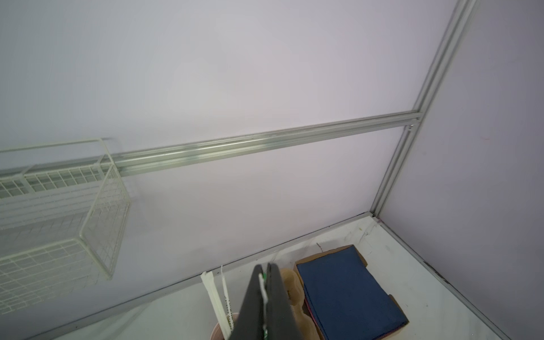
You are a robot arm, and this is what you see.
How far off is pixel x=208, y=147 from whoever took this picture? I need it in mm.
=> 378 millimeters
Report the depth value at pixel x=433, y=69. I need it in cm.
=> 53.4 centimeters
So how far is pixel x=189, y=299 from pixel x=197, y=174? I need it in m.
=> 0.337 meters
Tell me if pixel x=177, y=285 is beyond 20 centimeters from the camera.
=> yep
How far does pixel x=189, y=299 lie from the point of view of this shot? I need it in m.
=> 0.516 meters
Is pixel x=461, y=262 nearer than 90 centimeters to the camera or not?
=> yep
